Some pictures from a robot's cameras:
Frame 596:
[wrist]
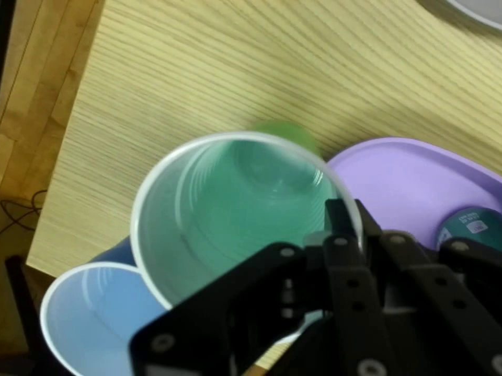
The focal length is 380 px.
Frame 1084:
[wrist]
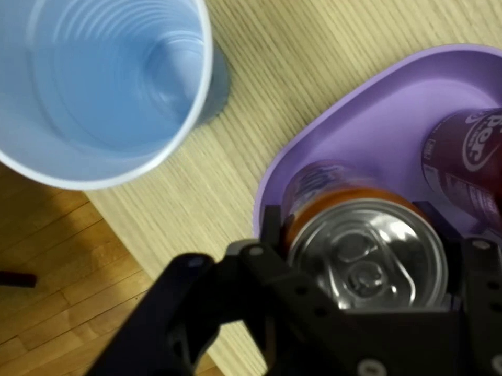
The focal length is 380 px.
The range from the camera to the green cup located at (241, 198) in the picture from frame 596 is 25 centimeters.
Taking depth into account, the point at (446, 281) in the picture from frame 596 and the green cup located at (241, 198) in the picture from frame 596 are 16 centimeters apart.
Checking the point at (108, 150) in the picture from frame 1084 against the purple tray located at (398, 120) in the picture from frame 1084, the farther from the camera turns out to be the purple tray located at (398, 120) in the picture from frame 1084.
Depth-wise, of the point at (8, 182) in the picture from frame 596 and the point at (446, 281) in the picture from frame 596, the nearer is the point at (446, 281) in the picture from frame 596.
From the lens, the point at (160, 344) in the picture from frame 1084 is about 8 centimeters away.
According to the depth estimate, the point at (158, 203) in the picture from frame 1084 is 26 centimeters from the camera.
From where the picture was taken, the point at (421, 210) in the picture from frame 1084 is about 15 centimeters away.
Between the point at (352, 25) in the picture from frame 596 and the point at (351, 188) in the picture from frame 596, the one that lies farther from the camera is the point at (351, 188) in the picture from frame 596.
